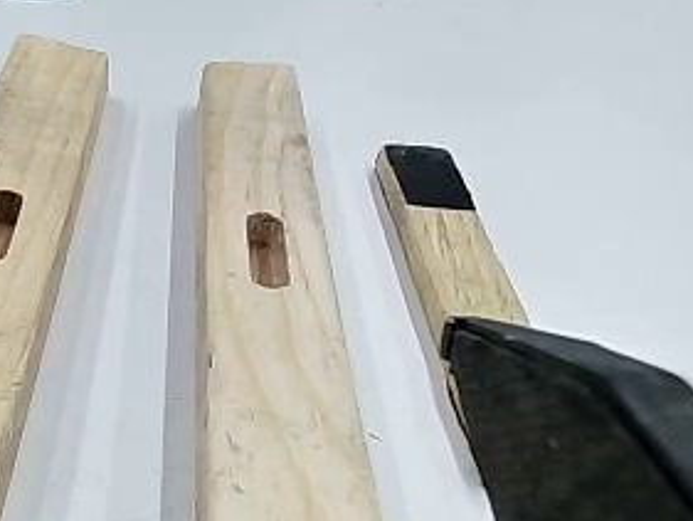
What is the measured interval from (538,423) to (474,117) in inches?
10.30

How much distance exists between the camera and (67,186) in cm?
20.8

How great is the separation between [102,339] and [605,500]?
153mm

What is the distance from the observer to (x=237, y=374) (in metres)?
0.174

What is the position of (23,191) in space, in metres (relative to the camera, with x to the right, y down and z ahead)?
(-0.091, -0.020, 0.201)

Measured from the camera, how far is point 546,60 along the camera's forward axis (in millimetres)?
385

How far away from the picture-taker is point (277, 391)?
0.567 feet

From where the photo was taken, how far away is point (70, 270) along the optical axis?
0.212 m

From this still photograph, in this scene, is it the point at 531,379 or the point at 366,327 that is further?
the point at 366,327

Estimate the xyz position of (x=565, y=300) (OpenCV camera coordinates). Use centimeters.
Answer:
(6.7, 1.3, 25.8)

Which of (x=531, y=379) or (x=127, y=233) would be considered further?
(x=127, y=233)

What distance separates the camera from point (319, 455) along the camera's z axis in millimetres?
162

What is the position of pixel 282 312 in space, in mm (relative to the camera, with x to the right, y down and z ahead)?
(-16, 13, 193)

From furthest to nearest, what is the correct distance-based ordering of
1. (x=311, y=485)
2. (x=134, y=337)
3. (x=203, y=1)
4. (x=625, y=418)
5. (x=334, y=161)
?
(x=203, y=1), (x=334, y=161), (x=134, y=337), (x=311, y=485), (x=625, y=418)

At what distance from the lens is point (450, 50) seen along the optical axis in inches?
14.73

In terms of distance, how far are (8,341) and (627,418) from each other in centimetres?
13.4

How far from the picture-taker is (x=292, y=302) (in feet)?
0.646

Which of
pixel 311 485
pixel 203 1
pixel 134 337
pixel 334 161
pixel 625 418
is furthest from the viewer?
pixel 203 1

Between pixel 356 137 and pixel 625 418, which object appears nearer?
pixel 625 418

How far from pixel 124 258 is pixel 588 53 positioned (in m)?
0.272

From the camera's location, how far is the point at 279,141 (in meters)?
0.250

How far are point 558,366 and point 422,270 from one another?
0.156 metres

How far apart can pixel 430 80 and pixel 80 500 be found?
24.8 centimetres
